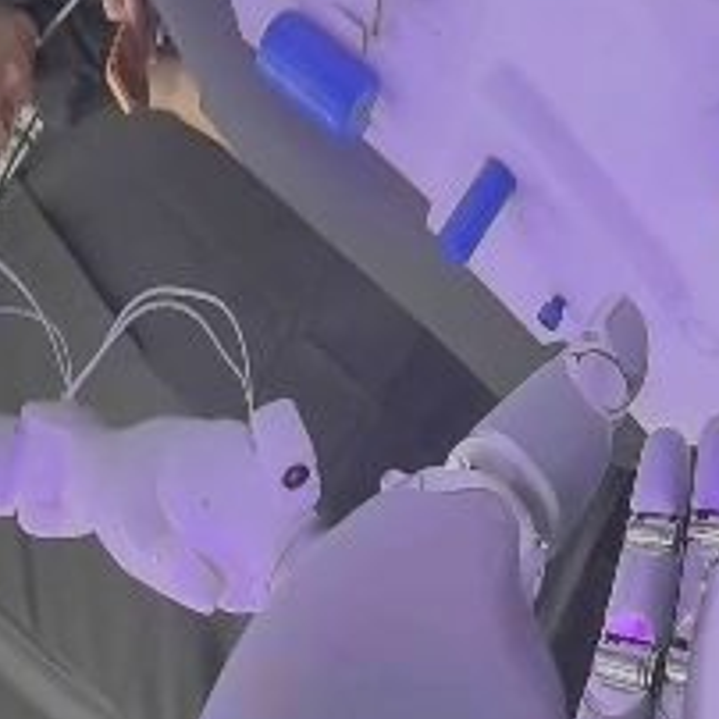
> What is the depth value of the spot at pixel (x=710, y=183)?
Estimated at 0.12 m.
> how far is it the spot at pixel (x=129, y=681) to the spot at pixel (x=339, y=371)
About 0.97 m, straight-line.
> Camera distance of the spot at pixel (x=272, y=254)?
Maybe 1.36 m.
